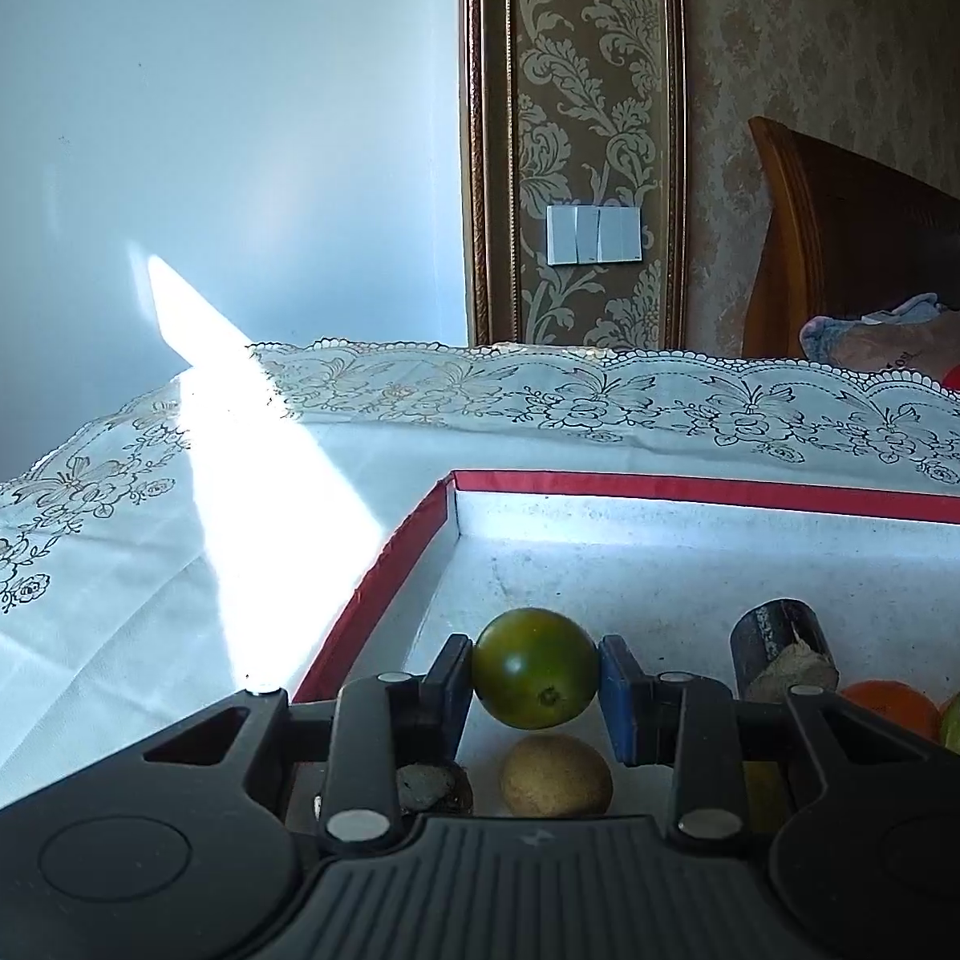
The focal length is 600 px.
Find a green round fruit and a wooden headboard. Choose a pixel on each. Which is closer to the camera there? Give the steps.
Green round fruit: at (535, 664), depth ≈ 13.7 cm
Wooden headboard: at (860, 236), depth ≈ 110.9 cm
Compare the depths: 13.7 < 110.9
Closer: green round fruit
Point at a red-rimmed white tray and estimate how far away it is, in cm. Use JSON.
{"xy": [923, 592], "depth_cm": 23.4}
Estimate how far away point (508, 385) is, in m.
0.485
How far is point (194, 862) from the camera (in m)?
0.048
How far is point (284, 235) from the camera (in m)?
0.679
